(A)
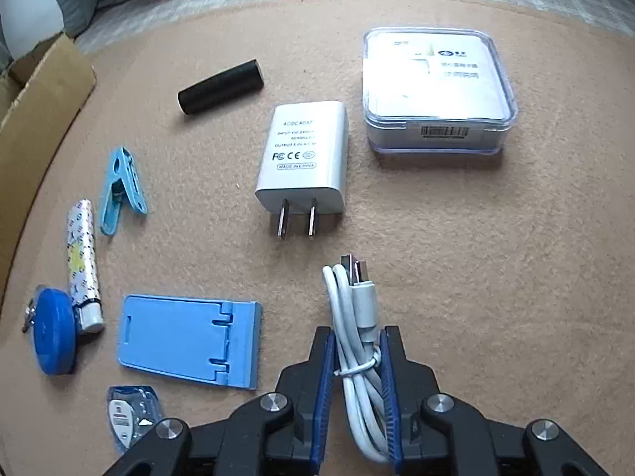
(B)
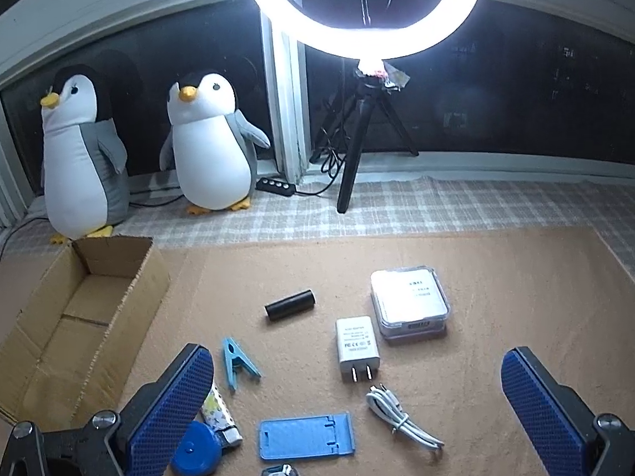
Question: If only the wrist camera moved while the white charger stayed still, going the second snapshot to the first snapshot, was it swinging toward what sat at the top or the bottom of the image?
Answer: the bottom

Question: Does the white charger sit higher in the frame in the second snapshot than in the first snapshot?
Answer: no

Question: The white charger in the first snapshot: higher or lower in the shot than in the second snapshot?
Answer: higher

